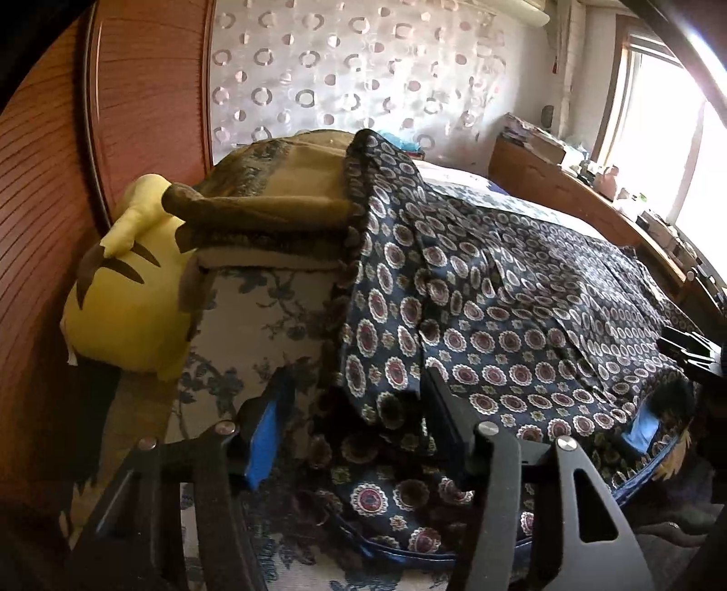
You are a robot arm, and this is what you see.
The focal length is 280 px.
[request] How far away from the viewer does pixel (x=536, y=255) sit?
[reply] Approximately 0.259 m
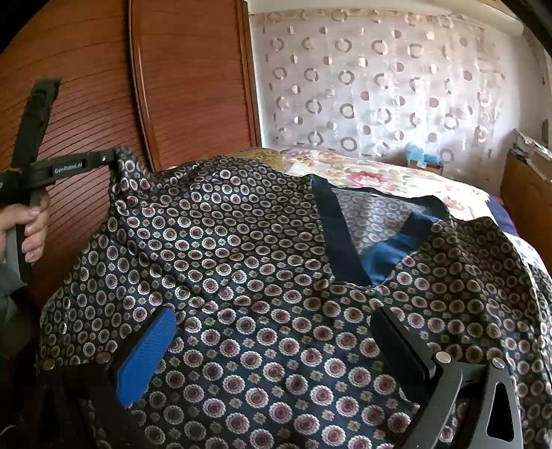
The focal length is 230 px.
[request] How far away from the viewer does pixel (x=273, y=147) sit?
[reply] Approximately 2.302 m
